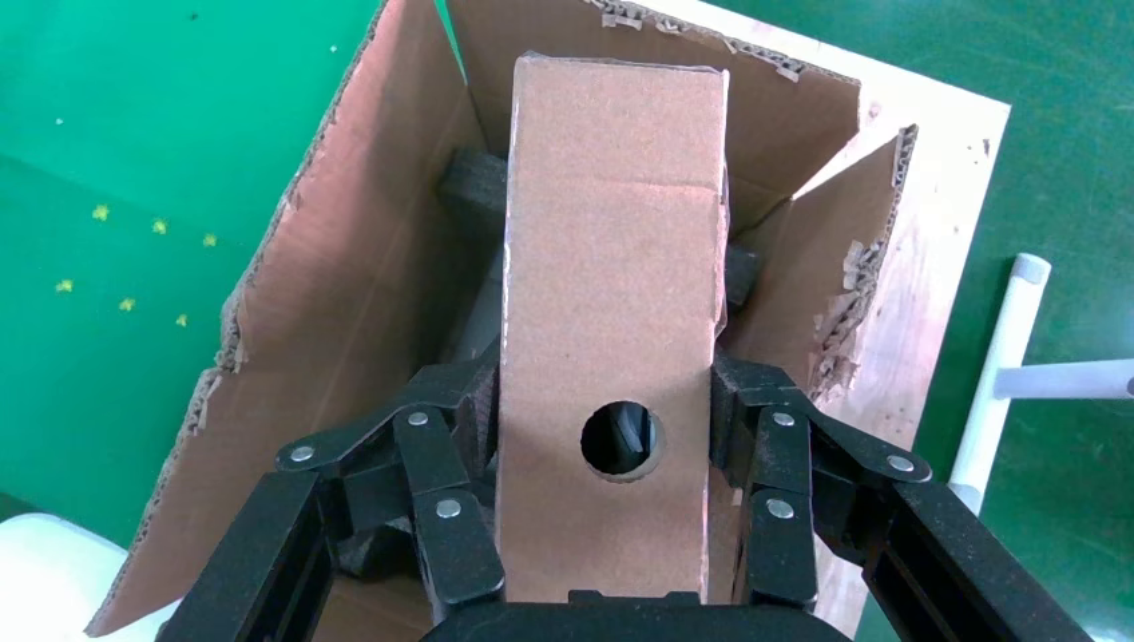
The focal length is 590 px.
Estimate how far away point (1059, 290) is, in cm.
124.0
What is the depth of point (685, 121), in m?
0.137
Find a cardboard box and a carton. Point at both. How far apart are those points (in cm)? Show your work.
Cardboard box: at (614, 268), depth ≈ 13.6 cm
Carton: at (355, 268), depth ≈ 38.7 cm
Difference across the image ≈ 15.6 cm
Depth difference = 38.7 - 13.6 = 25.1 cm
Straight-line distance = √(difference across the image² + depth difference²) = √(15.6² + 25.1²) = 29.6 cm
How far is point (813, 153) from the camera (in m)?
0.356
